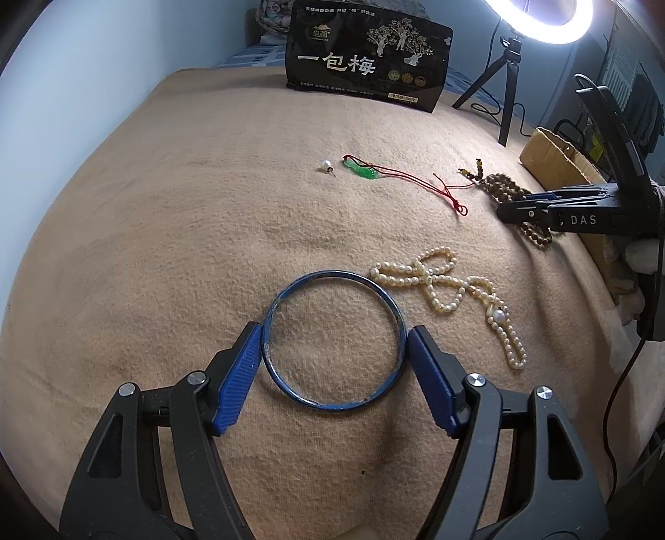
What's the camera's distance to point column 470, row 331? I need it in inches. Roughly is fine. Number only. 5
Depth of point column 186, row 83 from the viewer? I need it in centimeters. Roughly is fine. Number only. 31
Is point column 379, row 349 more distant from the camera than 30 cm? No.
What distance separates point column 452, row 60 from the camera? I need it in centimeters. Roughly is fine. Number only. 114
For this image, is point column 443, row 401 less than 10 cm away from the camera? Yes.
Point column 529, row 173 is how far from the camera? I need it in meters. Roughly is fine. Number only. 0.27
